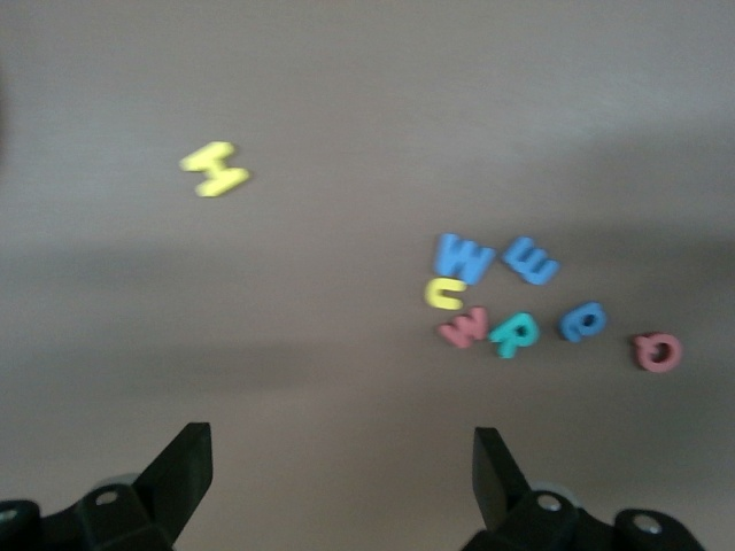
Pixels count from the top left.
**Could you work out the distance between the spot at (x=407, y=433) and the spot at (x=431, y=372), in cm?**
5.5 centimetres

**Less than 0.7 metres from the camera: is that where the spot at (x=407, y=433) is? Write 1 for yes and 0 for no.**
1

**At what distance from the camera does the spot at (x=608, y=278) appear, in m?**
0.347 metres

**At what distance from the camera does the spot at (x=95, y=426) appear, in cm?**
34.9 centimetres

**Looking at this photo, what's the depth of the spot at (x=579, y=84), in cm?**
32.0 centimetres

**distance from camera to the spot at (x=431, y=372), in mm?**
354 millimetres

